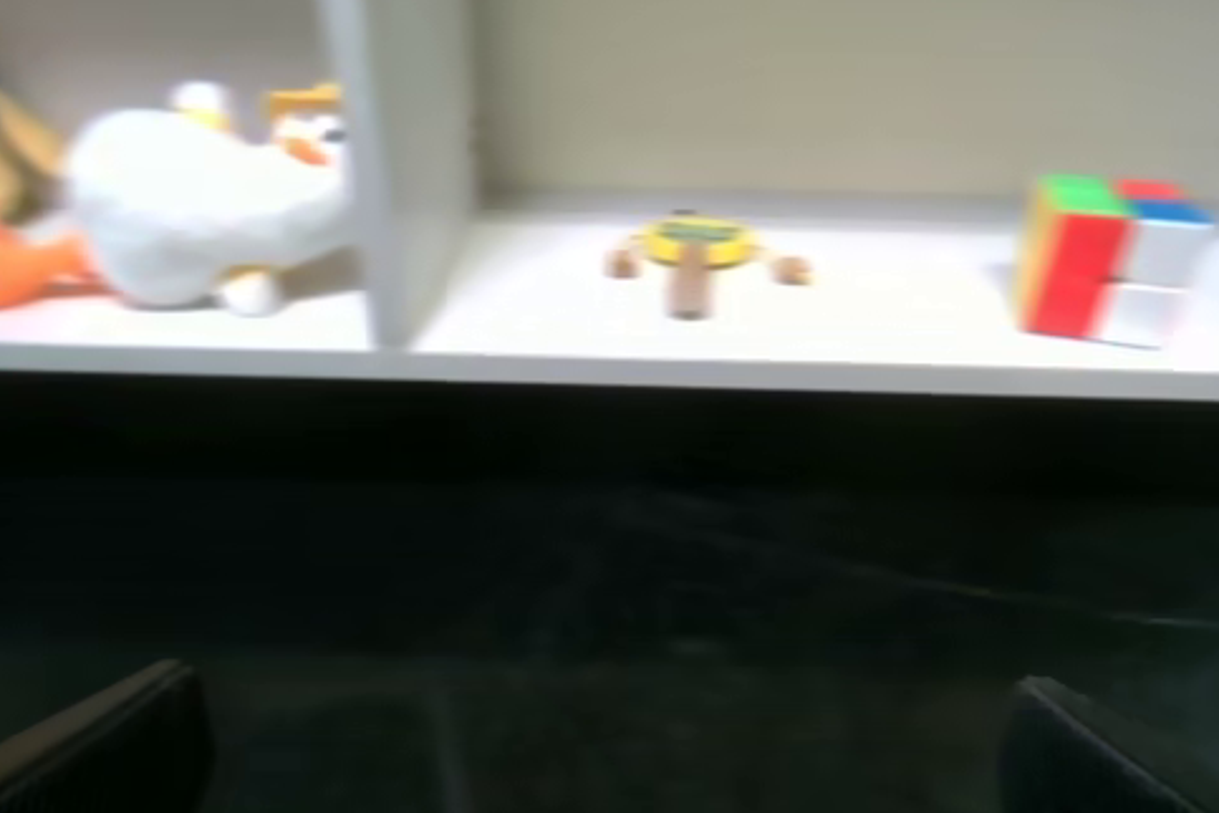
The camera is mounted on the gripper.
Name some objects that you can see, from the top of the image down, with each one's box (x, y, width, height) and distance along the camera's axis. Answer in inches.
- colorful puzzle cube: [1015, 177, 199, 171], 11.8 in
- yellow and brown toy: [608, 210, 205, 111], 14.5 in

